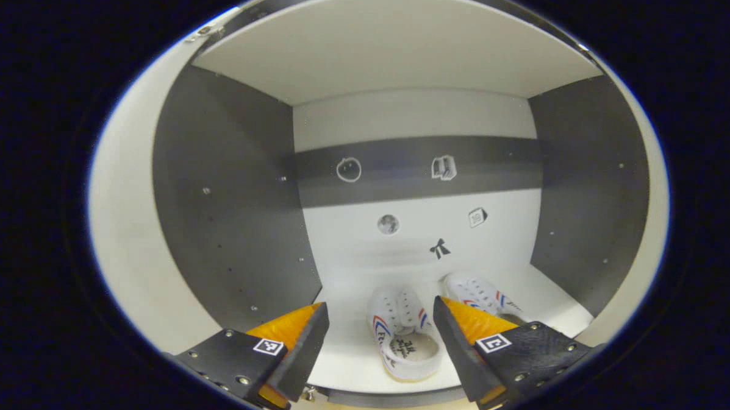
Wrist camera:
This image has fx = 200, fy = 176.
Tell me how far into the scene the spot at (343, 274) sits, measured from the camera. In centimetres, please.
37.6 centimetres

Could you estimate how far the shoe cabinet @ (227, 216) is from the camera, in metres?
0.175 metres

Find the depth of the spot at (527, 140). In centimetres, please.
27.9 centimetres

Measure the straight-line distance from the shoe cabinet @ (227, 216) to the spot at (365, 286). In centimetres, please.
30.4 centimetres

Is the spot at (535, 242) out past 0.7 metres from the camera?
No

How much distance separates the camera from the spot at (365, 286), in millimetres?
371 millimetres

